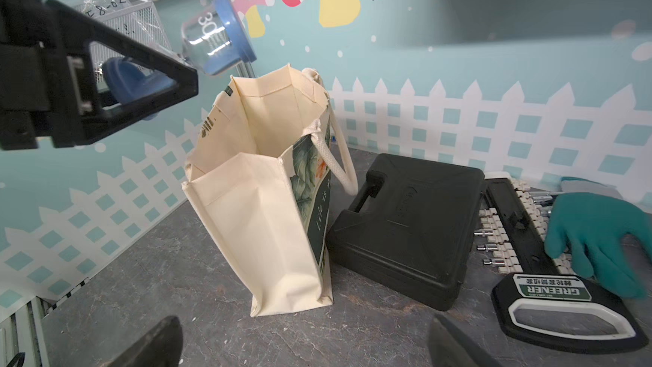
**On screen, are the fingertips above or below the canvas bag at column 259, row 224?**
In the frame, the fingertips are below the canvas bag at column 259, row 224.

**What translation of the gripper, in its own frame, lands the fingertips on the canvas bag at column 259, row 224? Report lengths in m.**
The fingertips will meet the canvas bag at column 259, row 224 after a gripper-frame move of 0.059 meters to the left, 0.084 meters down and 0.199 meters forward.

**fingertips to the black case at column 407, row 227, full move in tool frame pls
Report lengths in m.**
Go 0.150 meters to the right, 0.125 meters down and 0.254 meters forward.

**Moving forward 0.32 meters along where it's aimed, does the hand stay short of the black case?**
Nope.

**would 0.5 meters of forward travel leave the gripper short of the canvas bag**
Nope.

